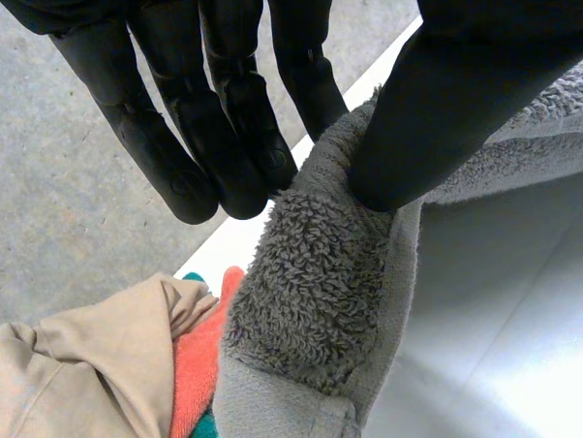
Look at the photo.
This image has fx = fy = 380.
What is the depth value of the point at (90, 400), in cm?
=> 27.1cm
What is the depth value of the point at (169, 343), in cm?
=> 34.8cm
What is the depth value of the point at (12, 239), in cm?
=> 55.7cm
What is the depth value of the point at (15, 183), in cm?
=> 54.5cm
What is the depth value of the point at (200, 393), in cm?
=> 31.8cm
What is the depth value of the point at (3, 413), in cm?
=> 24.5cm
